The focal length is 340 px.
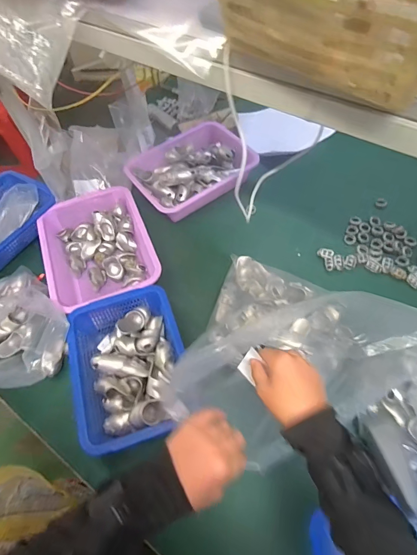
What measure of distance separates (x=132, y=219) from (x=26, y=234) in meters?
0.247

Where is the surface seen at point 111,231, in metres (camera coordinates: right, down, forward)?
(-0.228, -0.108, 0.794)

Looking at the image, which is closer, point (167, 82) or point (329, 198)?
point (329, 198)

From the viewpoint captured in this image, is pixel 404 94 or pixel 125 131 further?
pixel 125 131

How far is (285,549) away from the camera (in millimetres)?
515

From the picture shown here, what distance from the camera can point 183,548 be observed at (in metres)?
0.525

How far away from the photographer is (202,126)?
951mm

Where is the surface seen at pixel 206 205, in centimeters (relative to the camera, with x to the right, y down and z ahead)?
(-0.5, -18.2, 84.5)

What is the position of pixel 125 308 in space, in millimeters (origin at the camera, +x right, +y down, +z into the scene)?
(-165, 60, 680)

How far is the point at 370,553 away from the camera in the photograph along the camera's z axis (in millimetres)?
277

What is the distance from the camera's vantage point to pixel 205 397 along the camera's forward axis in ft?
1.778

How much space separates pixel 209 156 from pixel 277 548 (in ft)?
2.686

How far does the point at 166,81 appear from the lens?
1090 millimetres

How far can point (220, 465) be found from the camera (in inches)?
12.39

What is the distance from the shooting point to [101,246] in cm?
79.3

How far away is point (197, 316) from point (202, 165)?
420 mm

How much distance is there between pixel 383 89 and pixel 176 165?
0.688 m

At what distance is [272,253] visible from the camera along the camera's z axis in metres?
0.793

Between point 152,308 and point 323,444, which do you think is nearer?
point 323,444

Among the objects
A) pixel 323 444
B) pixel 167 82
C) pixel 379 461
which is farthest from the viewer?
pixel 167 82

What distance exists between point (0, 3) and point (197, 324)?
0.629 metres

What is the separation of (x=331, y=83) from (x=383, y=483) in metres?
0.343

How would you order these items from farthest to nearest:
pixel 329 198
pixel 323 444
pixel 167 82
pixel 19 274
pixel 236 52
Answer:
pixel 167 82
pixel 329 198
pixel 19 274
pixel 236 52
pixel 323 444
